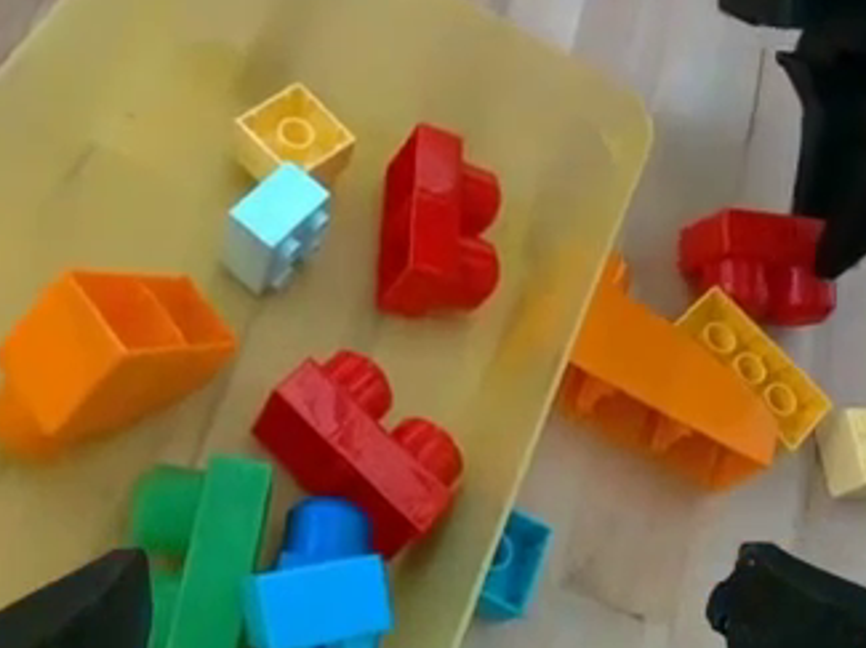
1. Check whether the end effector's approach axis comes within 0.04 m of the blue block located at 515,569. True or false?
False.
2. Tell me the along-axis distance from the gripper's tips to the orange block located at 118,345. I need it in metres.
0.128 m.
3. Is the orange block located at 118,345 leftward or rightward of the gripper?
Left.
4. What's the horizontal offset of the red block located at 361,462 from the tool tip in this view? I need it in metres.
Left 0.008 m.
